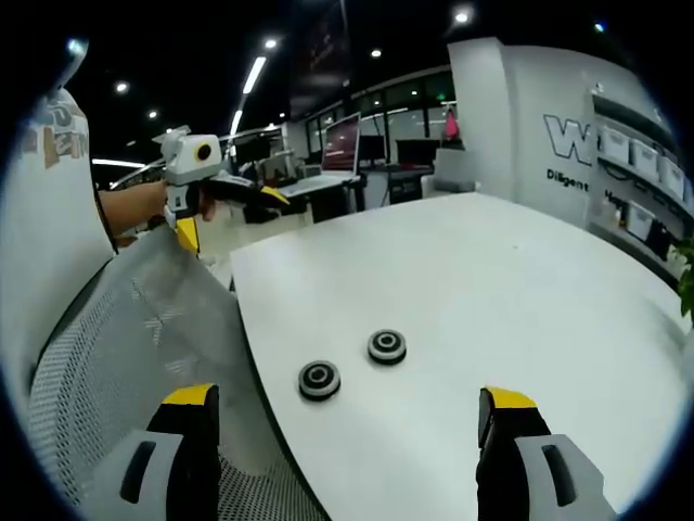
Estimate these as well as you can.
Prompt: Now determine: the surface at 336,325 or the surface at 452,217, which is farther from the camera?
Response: surface at 452,217

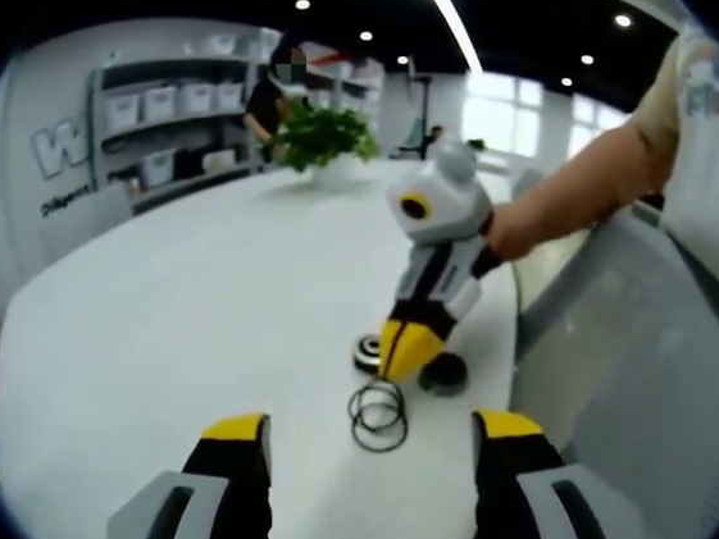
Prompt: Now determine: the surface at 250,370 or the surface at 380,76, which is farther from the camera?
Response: surface at 380,76

